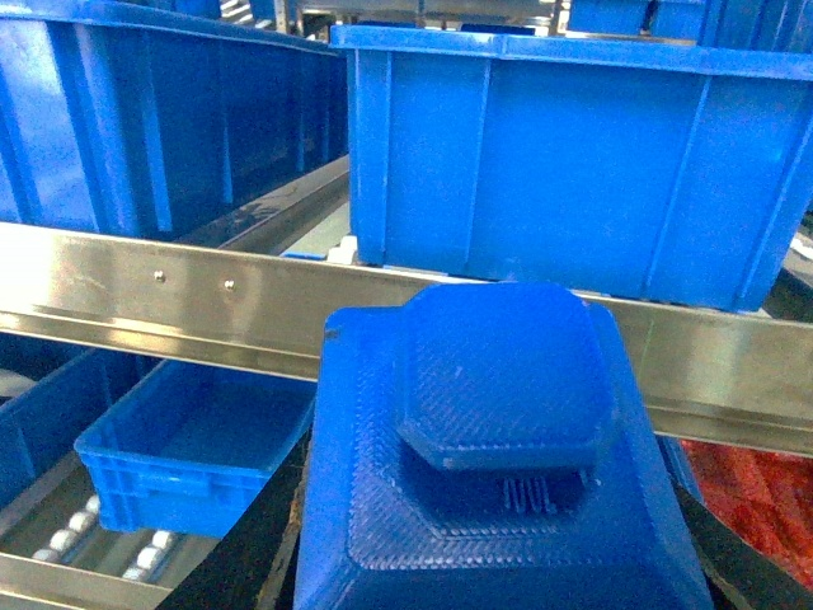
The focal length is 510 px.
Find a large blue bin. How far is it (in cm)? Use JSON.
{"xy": [464, 514], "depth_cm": 6.2}
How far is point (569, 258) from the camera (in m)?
0.368
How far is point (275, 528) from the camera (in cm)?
6.5
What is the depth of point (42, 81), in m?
0.336
